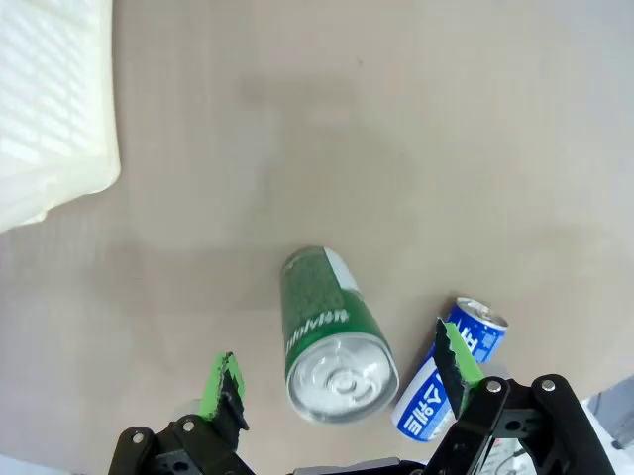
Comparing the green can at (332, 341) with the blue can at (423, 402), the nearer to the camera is the green can.
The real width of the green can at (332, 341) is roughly 4cm.
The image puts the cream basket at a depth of 14cm.
